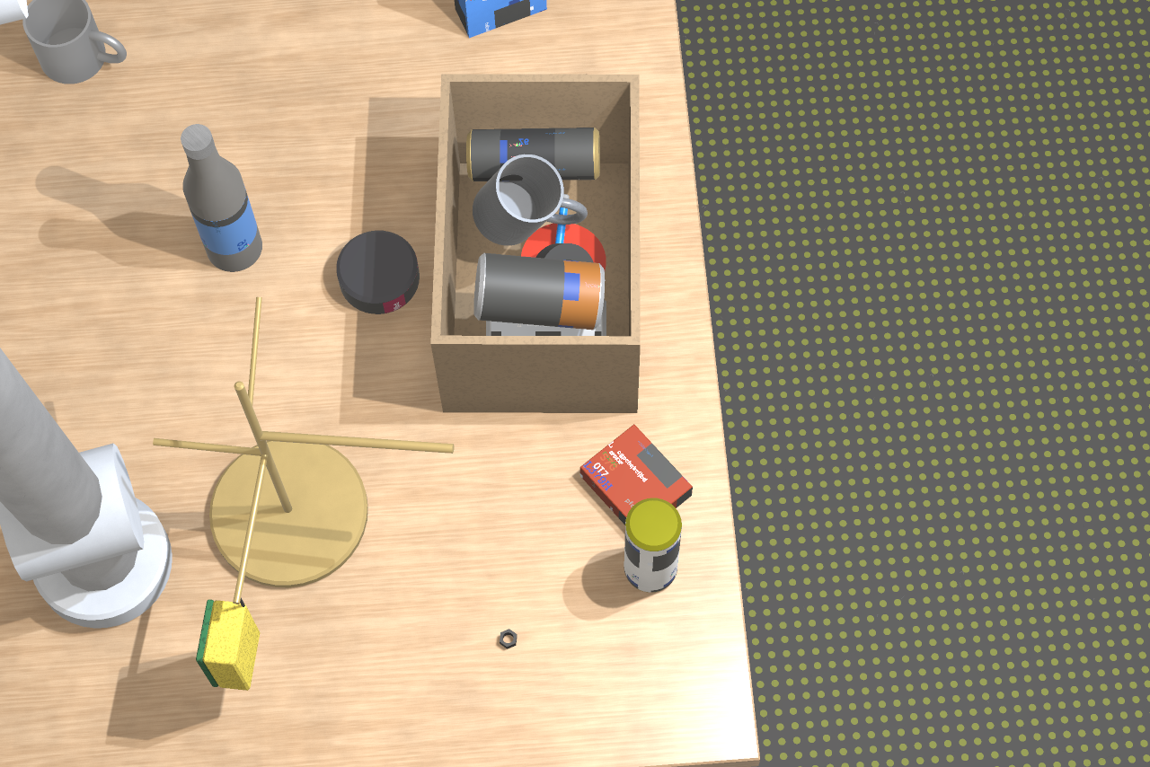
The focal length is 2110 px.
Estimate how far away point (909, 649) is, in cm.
277.2
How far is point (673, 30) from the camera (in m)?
2.347
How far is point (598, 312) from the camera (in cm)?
204.7
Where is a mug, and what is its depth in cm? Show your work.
Pixel: (68, 40)
Edge pixels: (35, 52), (95, 22)
Apparent span = √((95 - 35)² + (52 - 22)²) = 67 px
Physical span ≈ 7.3 cm
Distance from the camera = focal length × physical span / apparent span = 2110 × 7.3 / 67 = 229.9 cm
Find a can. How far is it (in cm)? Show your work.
Pixel: (652, 544)
Edge pixels: (624, 543), (679, 546)
Apparent span = √((679 - 624)² + (546 - 543)²) = 55 px
Physical span ≈ 5.1 cm
Distance from the camera = focal length × physical span / apparent span = 2110 × 5.1 / 55 = 195.7 cm
